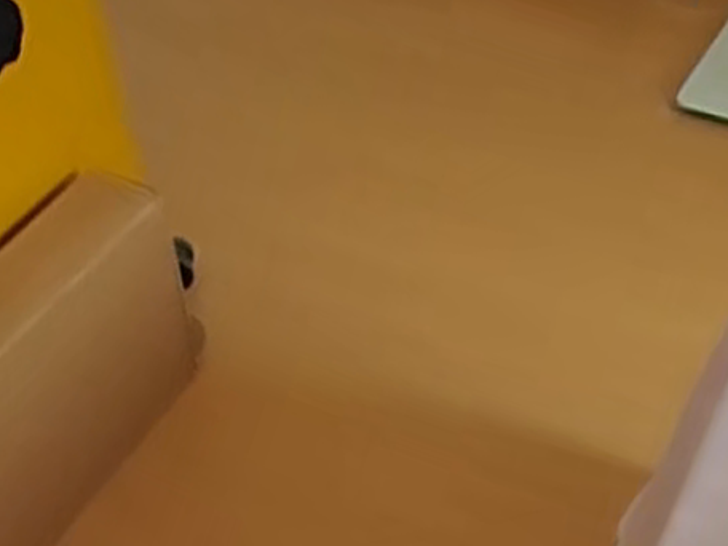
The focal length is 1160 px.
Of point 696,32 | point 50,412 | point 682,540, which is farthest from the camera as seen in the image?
point 696,32

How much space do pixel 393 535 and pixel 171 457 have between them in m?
0.241

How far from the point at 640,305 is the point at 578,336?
84mm

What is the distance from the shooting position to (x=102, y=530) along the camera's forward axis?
1092mm

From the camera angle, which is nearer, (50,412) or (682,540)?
(682,540)

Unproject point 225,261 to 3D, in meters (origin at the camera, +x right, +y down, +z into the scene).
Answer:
(-0.159, -0.013, 1.338)

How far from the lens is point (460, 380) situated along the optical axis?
127.2 cm

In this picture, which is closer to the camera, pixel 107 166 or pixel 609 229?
pixel 107 166

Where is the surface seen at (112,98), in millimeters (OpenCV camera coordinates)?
(-234, -161, 1093)

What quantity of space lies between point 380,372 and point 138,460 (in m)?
0.288

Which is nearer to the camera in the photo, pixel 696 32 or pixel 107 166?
pixel 107 166

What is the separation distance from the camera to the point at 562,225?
1434mm

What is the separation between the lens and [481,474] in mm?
1211

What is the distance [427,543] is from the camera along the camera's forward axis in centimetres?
117.7

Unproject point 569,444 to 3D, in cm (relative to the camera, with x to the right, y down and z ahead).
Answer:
(21.6, 18.2, 122.6)

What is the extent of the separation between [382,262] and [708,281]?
37.0 cm

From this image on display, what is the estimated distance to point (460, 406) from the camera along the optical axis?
1251 millimetres

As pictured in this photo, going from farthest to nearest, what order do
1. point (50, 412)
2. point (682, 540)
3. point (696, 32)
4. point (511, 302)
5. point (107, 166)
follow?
1. point (696, 32)
2. point (511, 302)
3. point (107, 166)
4. point (50, 412)
5. point (682, 540)

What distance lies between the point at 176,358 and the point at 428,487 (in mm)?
295

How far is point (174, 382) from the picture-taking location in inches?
46.46

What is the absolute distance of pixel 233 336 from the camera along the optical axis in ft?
4.134

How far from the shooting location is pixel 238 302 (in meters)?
1.292

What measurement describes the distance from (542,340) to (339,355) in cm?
22.8
